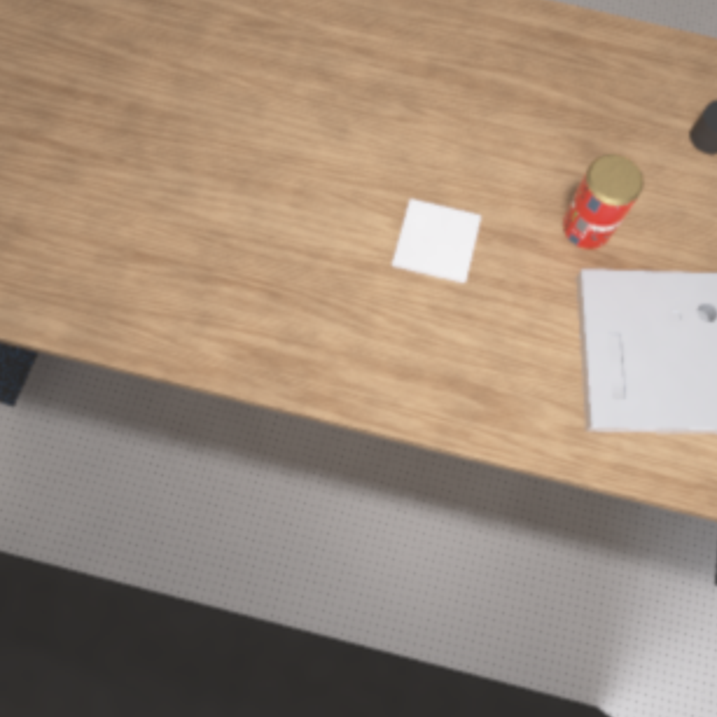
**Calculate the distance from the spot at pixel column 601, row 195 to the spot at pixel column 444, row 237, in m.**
About 0.202 meters.

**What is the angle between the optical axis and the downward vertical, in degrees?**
About 17°.

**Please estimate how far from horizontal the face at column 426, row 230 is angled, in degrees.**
About 0°.

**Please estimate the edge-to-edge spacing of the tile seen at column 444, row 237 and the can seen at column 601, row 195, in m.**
About 0.107 meters.

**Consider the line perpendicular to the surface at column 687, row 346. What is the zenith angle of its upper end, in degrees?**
About 0°.

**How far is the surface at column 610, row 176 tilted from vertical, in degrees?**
About 90°.

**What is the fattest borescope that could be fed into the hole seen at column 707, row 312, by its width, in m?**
About 0.025 meters.

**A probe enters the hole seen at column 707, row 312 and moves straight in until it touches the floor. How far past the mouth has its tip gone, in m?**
About 0.025 meters.

